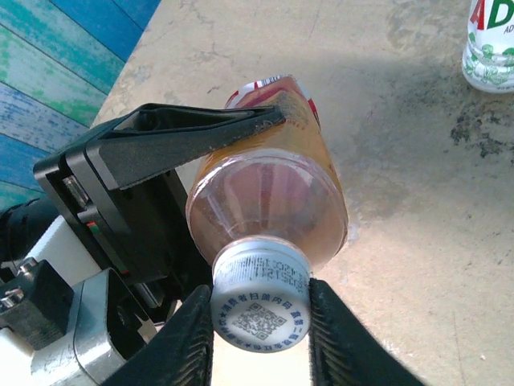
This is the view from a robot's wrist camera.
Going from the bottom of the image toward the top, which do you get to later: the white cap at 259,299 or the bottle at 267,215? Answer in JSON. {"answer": "the bottle"}
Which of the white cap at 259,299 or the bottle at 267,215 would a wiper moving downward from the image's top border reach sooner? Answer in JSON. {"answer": "the bottle"}
